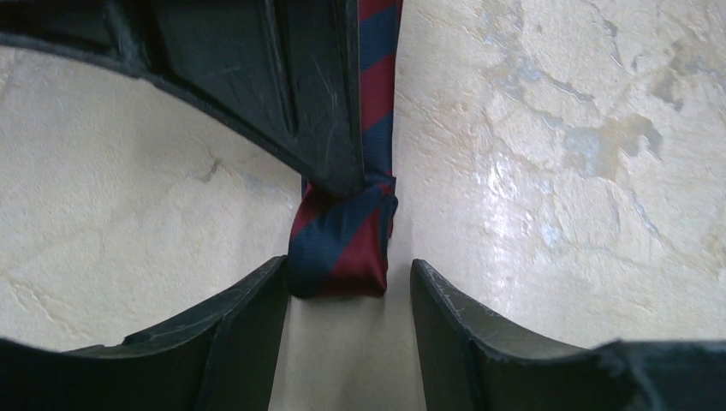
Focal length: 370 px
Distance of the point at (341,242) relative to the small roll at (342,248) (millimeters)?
My estimate is 2 mm.
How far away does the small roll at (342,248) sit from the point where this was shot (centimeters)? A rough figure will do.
Looks like 13 cm.
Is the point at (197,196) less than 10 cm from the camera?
No.
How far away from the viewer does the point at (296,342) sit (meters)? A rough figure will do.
It's about 0.15 m away.
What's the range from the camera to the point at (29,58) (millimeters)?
Roughly 174 mm.
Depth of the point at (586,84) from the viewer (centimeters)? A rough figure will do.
I'd estimate 18 cm.
